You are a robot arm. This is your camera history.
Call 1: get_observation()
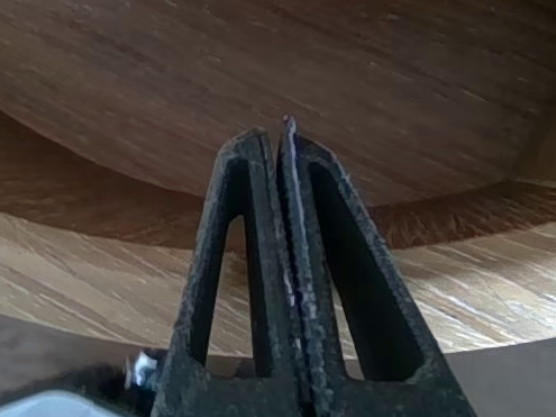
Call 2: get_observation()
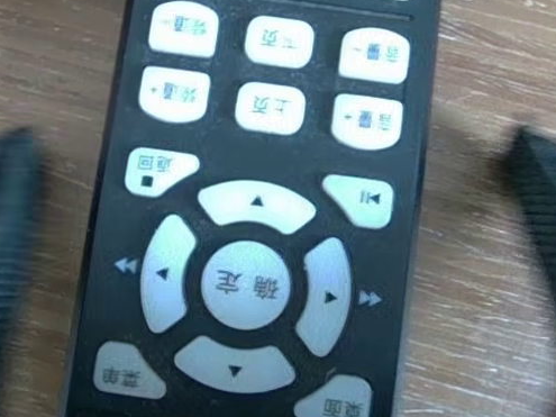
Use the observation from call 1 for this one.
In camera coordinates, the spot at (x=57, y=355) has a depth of 69cm.
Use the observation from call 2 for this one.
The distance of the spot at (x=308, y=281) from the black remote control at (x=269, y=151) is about 2cm.
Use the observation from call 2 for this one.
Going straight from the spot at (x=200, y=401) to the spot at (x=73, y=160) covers 5cm.
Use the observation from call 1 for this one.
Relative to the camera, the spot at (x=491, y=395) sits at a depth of 66cm.
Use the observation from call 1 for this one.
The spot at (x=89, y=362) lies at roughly 68cm from the camera.
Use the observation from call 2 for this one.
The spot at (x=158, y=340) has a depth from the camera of 12cm.
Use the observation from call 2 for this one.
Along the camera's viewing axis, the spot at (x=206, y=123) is 12cm out.
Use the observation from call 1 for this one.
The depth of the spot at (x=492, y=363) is 66cm.
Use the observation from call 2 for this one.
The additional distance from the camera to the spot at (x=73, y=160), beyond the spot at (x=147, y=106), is 3cm.
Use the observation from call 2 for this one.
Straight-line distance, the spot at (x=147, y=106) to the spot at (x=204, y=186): 2cm.
